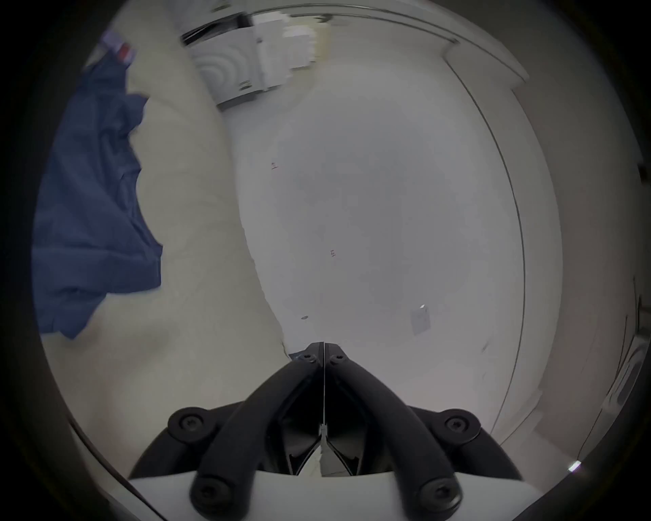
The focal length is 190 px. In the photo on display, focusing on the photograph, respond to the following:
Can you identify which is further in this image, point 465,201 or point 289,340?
point 465,201

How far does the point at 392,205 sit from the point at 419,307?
75.9 cm

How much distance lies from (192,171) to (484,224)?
201.4 cm

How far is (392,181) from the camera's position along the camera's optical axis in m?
1.202

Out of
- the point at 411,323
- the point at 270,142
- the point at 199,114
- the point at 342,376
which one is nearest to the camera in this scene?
the point at 342,376

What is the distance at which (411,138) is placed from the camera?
1202 mm

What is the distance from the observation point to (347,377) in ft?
0.242

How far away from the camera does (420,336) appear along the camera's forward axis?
130.3 cm

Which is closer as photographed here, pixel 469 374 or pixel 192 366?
pixel 192 366

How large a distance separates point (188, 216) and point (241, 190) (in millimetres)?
790

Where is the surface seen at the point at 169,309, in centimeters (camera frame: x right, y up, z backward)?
(-28.5, -8.8, -26.6)

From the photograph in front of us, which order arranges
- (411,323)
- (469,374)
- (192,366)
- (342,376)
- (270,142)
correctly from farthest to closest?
(469,374), (411,323), (270,142), (192,366), (342,376)

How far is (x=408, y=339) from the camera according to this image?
1.290m

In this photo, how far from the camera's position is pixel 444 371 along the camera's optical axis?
136.9 cm

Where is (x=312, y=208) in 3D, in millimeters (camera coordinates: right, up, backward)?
(-84, 322, -1149)

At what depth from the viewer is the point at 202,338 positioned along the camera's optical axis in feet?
1.136

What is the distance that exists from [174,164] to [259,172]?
836mm

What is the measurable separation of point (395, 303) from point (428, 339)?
0.482 metres

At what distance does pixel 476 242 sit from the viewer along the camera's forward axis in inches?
52.02

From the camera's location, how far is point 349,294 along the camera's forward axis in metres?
1.211

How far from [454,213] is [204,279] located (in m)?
1.636

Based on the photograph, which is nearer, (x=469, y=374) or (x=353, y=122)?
(x=353, y=122)

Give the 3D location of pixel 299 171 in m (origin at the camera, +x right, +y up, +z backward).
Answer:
(-0.166, 0.565, -1.124)
